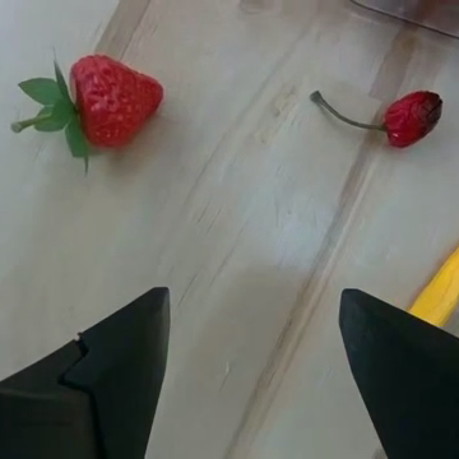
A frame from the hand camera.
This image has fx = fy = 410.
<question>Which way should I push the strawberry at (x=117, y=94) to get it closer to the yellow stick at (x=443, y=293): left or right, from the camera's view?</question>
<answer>Right.</answer>
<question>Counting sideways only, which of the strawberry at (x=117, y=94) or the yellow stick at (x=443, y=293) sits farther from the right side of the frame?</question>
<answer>The strawberry.</answer>
